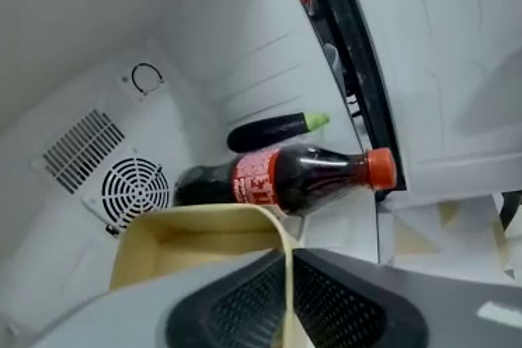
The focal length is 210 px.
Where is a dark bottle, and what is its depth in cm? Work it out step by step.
Position in the image: (293, 178)
Edges: (285, 146), (285, 211)
Apparent size = 211 − 146 = 65 px
Physical size ≈ 5.1 cm
Distance from the camera = focal length × physical size / apparent size = 210 × 5.1 / 65 = 16.5 cm
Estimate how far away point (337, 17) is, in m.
0.206
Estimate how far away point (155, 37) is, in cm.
25.2
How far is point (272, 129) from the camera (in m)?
0.301
